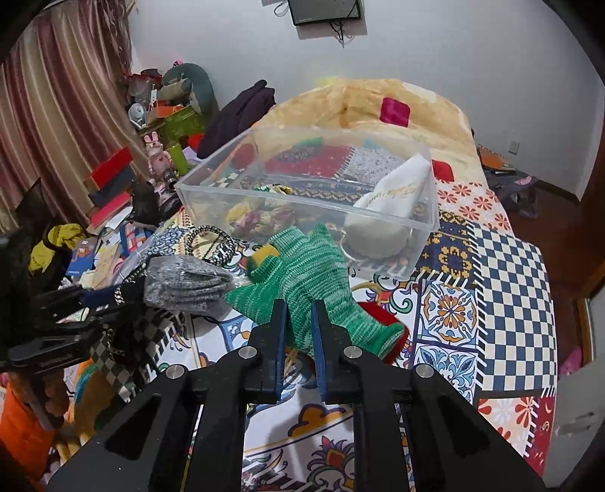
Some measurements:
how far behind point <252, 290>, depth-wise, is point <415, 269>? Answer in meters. 0.068 meters.
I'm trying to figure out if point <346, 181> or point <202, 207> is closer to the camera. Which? Point <202, 207>.
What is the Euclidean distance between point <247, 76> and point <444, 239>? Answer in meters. 1.715 meters.
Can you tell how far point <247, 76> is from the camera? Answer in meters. 1.305 meters.
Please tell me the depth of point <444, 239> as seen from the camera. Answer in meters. 0.227 meters.
